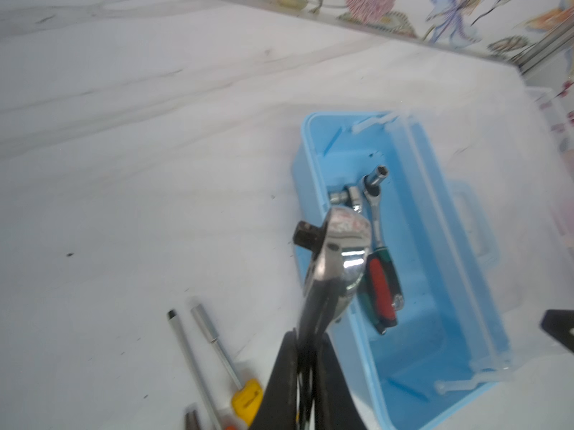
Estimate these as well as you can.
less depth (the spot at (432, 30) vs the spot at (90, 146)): The spot at (90, 146)
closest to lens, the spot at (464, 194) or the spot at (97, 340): The spot at (97, 340)
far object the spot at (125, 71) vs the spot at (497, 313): The spot at (125, 71)
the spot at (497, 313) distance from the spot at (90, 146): 42.3 cm
